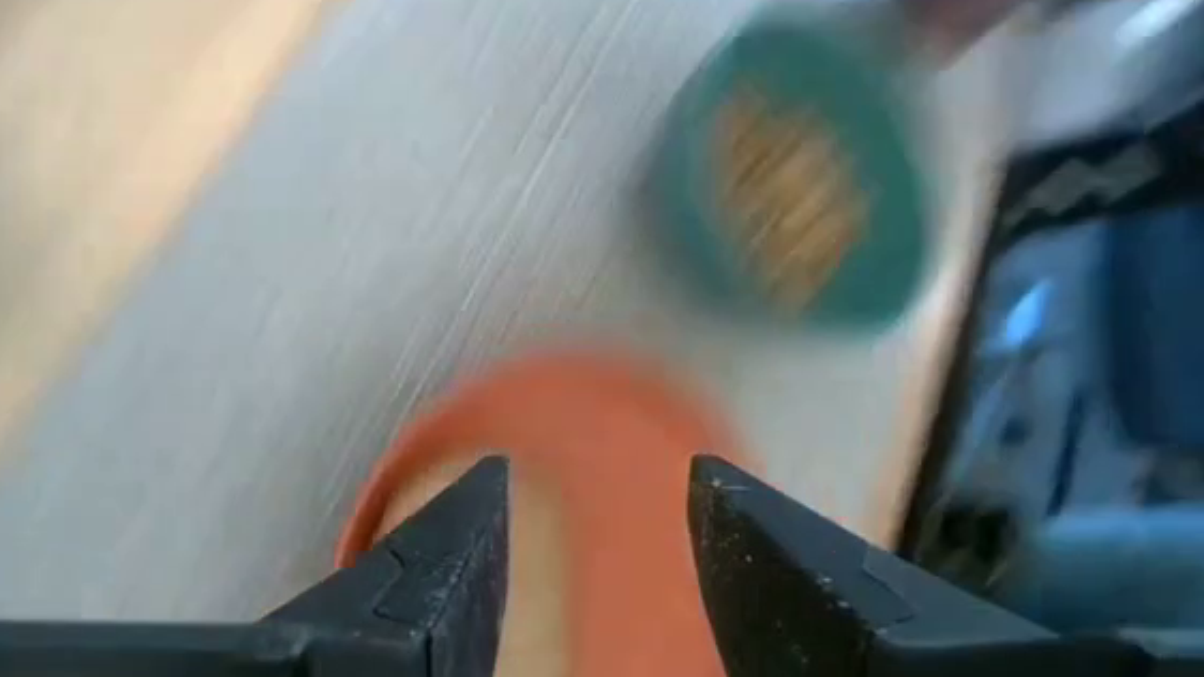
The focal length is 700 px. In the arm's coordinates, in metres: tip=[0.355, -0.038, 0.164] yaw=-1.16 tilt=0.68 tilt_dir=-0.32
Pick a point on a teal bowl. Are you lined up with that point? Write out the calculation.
Teal bowl: at (819, 65)
Going straight down, the gripper lands at: (343, 468)
Gap right in the image ≈ 0.208 m
Gap up in the image ≈ 0.193 m
Image right, in the arm's axes = (cos(yaw), sin(yaw)) = (cos(-1.16), sin(-1.16)) = (0.399, -0.917)
Image up, in the arm's axes = (-sin(yaw), cos(yaw)) = (0.917, 0.399)
Move = gap right × image right + gap up × image up = 0.208 × (0.399, -0.917) + 0.193 × (0.917, 0.399) = (0.260, -0.114) m
New position = tip + move = (0.355, -0.038) + (0.260, -0.114) = (0.615, -0.152) m
Distance to move = √(0.260² + (-0.114)²) = 0.284 m
Lined up (within 0.02 m)? 0.284 ≥ 0.02, so no
